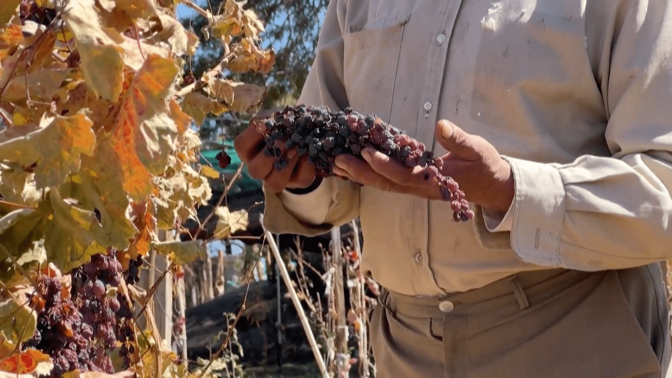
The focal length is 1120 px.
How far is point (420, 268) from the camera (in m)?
1.336
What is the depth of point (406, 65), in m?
1.382
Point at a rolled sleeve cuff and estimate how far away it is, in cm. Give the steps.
Pixel: (537, 212)
Endpoints: (533, 162), (540, 264)
Size in pixels = sqrt((540 - 533)^2 + (264 - 162)^2) = 102 px
Actual size ≈ 11.1 cm
Distance = focal length * actual size / size in pixels = 1120 * 11.1 / 102 = 121.9 cm
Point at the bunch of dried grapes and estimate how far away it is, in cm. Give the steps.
Pixel: (352, 139)
Endpoints: (260, 121), (463, 194)
Size in pixels = sqrt((463 - 260)^2 + (194 - 121)^2) = 216 px
Actual size ≈ 23.1 cm
Distance = focal length * actual size / size in pixels = 1120 * 23.1 / 216 = 119.8 cm
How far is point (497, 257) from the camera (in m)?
1.289
